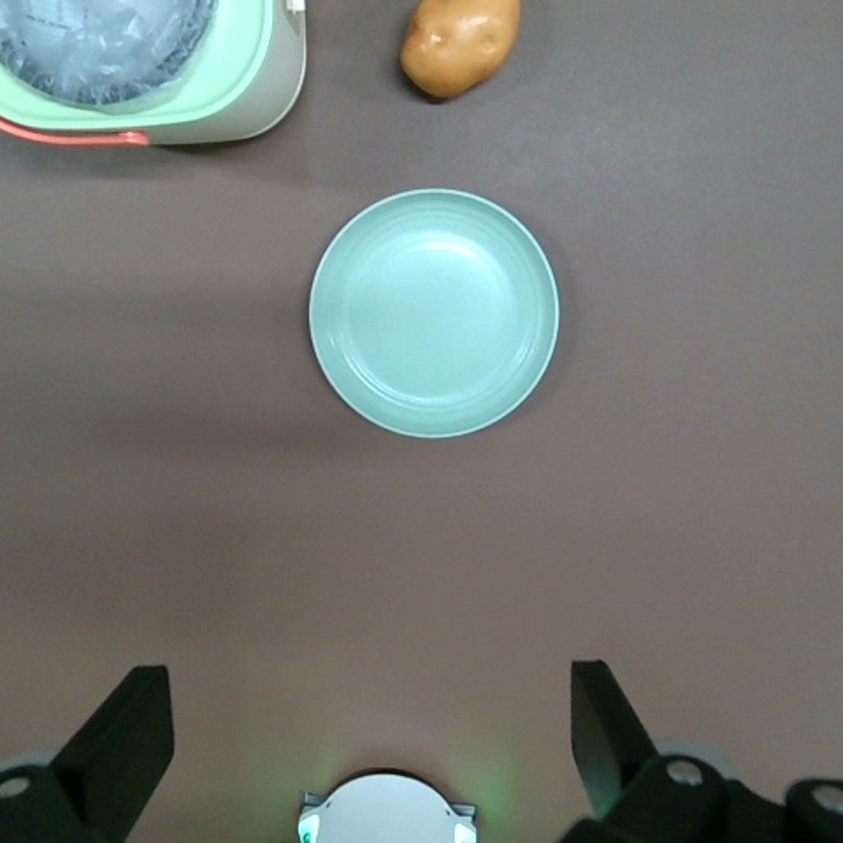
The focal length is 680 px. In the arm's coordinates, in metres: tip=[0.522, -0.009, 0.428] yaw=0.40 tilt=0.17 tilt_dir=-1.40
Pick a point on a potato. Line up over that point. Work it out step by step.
Potato: pixel (457, 39)
Where the gripper would land: (429, 337)
Gap right in the image ~ 0.022 m
Gap up in the image ~ 0.210 m
Image right, in the arm's axes = (cos(yaw), sin(yaw)) = (cos(0.40), sin(0.40)) = (0.921, 0.389)
Image up, in the arm's axes = (-sin(yaw), cos(yaw)) = (-0.389, 0.921)
Move = gap right * image right + gap up * image up = 0.022 * (0.921, 0.389) + 0.210 * (-0.389, 0.921) = (-0.061, 0.202) m
New position = tip + move = (0.522, -0.009) + (-0.061, 0.202) = (0.461, 0.193) m
Distance to move = sqrt((-0.061)**2 + 0.202**2) = 0.211 m
Already lined up (within 0.02 m)? 0.211 >= 0.02, so no
